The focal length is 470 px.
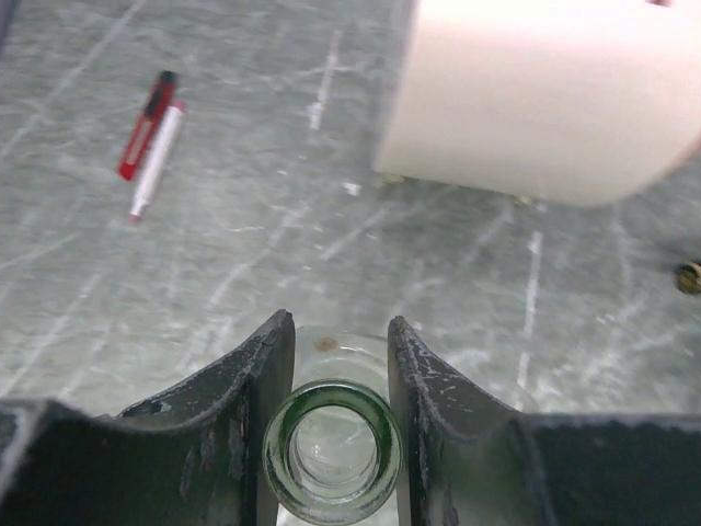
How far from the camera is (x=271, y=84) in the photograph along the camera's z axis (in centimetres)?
43.6

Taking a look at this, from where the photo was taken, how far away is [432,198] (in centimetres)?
43.3

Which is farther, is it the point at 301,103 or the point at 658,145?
the point at 301,103

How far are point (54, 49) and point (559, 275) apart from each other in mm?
498

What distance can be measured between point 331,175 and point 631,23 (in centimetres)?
26.2

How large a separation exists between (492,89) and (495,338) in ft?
0.80

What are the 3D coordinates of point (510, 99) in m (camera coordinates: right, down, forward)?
(0.082, -0.084, 0.240)

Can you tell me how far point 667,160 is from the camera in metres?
0.26

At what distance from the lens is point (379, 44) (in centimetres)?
45.4

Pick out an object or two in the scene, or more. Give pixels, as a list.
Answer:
- clear glass wine bottle [331, 449]

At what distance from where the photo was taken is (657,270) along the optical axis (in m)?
0.44

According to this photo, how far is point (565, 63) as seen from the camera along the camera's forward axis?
224mm

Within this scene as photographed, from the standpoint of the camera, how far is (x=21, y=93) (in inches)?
16.24

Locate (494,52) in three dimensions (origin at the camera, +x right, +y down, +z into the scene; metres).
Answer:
(0.069, -0.100, 0.223)

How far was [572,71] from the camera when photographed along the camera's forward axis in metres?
0.23

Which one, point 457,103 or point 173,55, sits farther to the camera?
point 173,55

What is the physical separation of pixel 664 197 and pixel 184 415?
1.706ft

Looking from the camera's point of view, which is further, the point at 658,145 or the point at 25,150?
the point at 25,150
